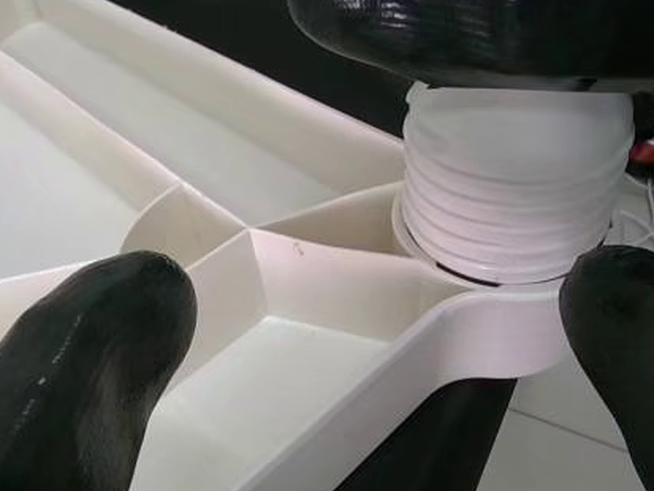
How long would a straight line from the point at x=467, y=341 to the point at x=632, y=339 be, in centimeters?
8.5 cm.
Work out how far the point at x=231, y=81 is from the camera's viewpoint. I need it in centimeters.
25.2 cm.
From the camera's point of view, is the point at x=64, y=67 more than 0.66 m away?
No.
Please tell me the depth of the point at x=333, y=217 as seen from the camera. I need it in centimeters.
18.6 cm.
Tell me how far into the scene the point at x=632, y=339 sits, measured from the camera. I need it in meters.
0.082 m.
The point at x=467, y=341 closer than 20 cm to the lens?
Yes.
